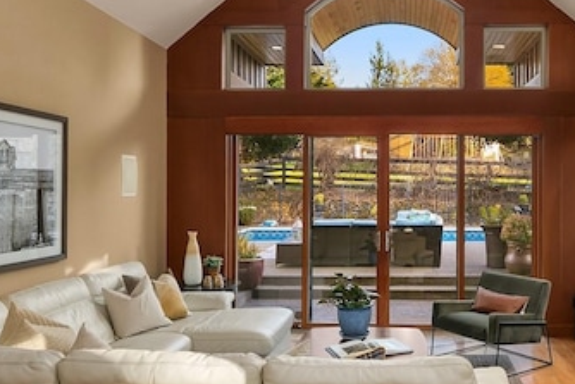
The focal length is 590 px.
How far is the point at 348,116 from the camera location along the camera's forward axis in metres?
6.46

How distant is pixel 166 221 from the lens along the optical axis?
677 cm

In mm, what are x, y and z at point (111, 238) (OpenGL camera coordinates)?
(-1536, -426, -5555)

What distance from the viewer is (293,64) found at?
6.57m

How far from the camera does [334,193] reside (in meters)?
6.57

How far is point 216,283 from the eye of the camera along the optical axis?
605 centimetres

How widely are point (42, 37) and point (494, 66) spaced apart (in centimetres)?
430

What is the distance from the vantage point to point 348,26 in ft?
22.0

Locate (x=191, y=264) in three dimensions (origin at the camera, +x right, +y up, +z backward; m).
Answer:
(-0.93, -0.73, -6.10)

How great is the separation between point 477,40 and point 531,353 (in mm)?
3316

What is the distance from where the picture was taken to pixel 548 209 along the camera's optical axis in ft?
19.9

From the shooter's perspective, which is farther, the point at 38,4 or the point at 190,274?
the point at 190,274

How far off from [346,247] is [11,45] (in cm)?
368

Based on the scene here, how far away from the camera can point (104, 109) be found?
5484 millimetres

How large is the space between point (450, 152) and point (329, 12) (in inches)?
80.5

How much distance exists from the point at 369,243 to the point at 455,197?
3.55 feet

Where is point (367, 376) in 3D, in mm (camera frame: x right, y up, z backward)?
(308, -704, -2205)

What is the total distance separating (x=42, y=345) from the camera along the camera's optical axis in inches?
129

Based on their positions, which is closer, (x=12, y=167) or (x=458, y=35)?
(x=12, y=167)

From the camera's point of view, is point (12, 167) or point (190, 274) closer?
point (12, 167)

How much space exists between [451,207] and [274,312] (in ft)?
8.21
